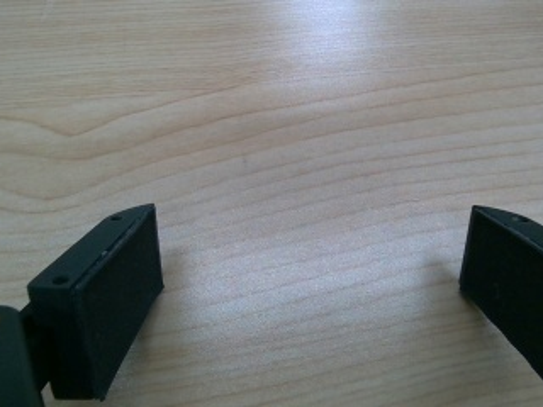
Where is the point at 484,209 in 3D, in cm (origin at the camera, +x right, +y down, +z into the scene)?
(4.8, 0.1, 8.2)

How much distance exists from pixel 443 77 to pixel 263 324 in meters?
0.111

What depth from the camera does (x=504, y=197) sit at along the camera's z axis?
4.45 inches

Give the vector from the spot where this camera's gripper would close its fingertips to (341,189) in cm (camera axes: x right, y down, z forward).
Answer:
(1.0, -1.2, 0.2)

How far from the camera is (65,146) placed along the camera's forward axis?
0.124 m

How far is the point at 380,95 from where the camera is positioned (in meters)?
0.133

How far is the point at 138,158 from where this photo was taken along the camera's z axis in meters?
0.122

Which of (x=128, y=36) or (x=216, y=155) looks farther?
(x=128, y=36)

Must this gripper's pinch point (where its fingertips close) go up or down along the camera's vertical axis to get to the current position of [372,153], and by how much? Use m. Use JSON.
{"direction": "up", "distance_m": 0.024}

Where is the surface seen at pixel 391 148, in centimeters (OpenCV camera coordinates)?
(4.0, -1.8, 12.2)

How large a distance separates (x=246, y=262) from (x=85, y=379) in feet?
0.162

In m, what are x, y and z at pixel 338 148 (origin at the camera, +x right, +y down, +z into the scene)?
(0.022, -0.018, 0.122)

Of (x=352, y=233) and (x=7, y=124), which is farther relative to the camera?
(x=7, y=124)

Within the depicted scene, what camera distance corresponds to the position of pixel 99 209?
0.113 m

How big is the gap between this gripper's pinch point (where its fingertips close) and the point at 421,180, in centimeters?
3.9

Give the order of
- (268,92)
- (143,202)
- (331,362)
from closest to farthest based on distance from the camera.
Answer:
(331,362)
(143,202)
(268,92)

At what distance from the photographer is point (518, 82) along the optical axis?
135 mm

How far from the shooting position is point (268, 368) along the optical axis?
0.091 metres

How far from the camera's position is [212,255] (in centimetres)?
10.6

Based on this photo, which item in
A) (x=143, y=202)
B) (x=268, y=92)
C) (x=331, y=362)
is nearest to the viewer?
(x=331, y=362)

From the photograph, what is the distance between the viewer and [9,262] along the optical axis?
0.347 feet

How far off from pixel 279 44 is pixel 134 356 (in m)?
0.120

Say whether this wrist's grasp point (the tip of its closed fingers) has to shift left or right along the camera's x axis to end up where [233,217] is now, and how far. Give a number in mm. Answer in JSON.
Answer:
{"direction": "left", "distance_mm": 23}

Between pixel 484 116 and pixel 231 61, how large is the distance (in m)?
0.095

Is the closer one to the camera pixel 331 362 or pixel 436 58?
pixel 331 362

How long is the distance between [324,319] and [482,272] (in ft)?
0.131

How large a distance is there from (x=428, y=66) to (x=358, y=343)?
106 millimetres
